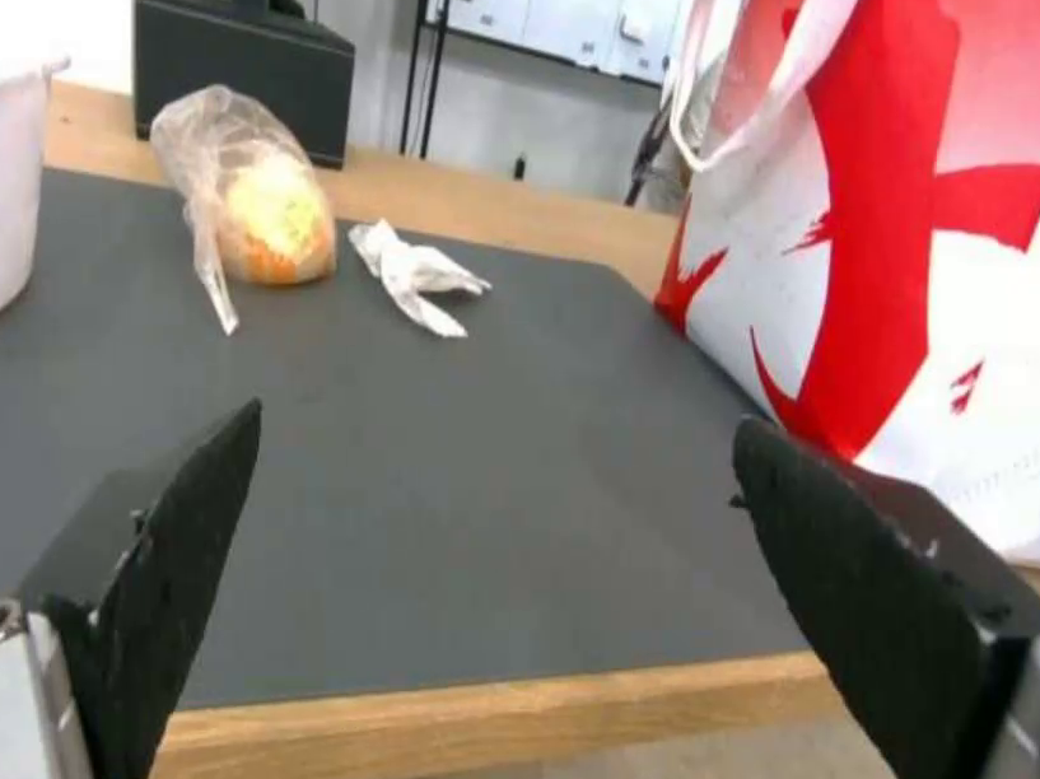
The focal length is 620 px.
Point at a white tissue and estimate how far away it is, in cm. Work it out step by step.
Position in the image: (411, 273)
Edge pixels: (395, 301), (431, 247)
Span in pixels = √((431 − 395)² + (301 − 247)²) = 65 px
Physical span ≈ 4.5 cm
Depth = focal length × physical span / span in pixels = 620 × 4.5 / 65 = 42.9 cm
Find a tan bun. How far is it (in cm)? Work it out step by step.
Position in the image: (276, 222)
Edge pixels: (217, 233), (327, 206)
Span in pixels = √((327 − 217)² + (233 − 206)²) = 113 px
Physical span ≈ 6.8 cm
Depth = focal length × physical span / span in pixels = 620 × 6.8 / 113 = 37.3 cm
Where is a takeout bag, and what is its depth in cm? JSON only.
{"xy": [866, 253], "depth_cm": 32.3}
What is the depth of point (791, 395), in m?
0.38
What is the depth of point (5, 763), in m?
0.06
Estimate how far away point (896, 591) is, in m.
0.08
